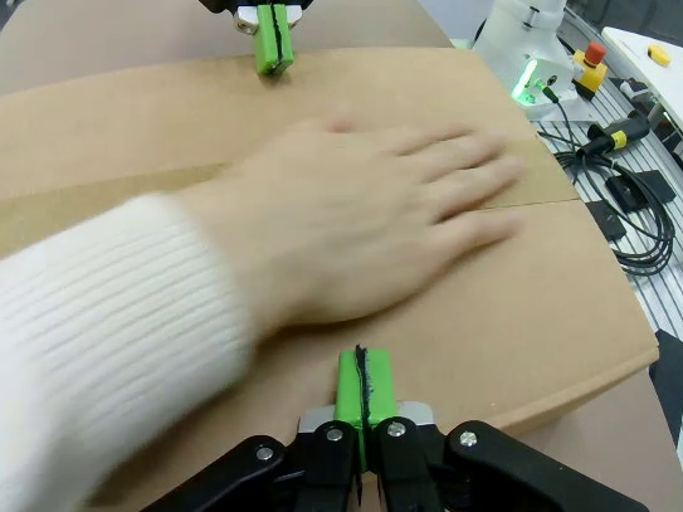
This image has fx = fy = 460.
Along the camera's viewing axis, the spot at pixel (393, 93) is 26 cm out.
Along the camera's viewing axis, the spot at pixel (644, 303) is 51 cm out.
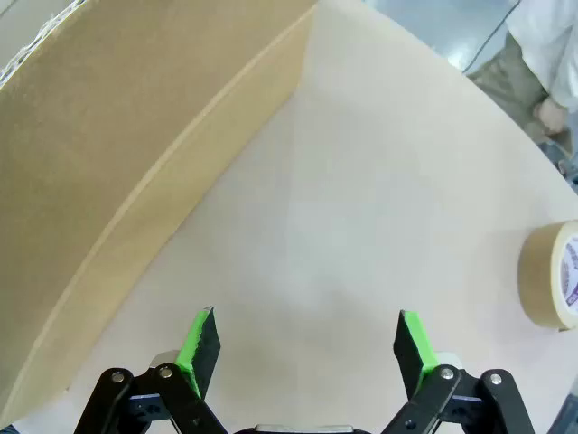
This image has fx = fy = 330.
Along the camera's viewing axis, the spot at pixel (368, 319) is 25 cm out.
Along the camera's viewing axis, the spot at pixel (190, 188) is 21 cm out.
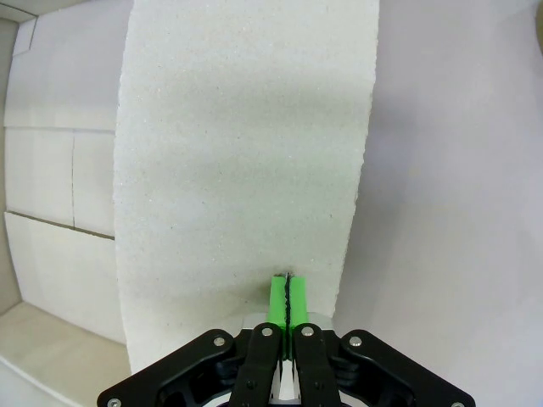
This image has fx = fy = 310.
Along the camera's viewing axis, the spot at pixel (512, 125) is 19 cm out.
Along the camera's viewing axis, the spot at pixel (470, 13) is 17 cm out.
